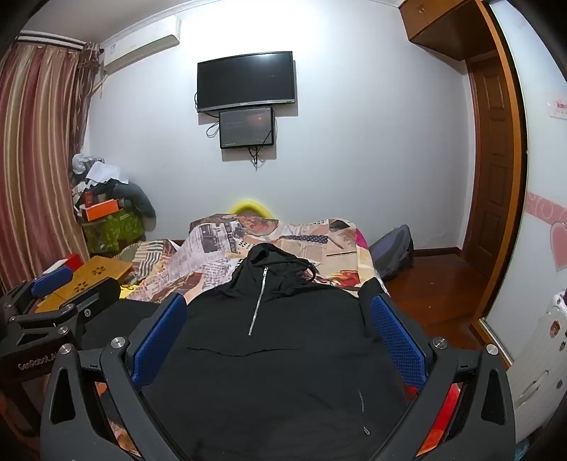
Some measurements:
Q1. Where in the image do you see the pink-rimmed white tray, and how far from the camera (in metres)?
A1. Not in frame.

Q2. Give a pixel on the backpack, and its distance along the optical axis in metres.
A2. (393, 248), 1.44 metres

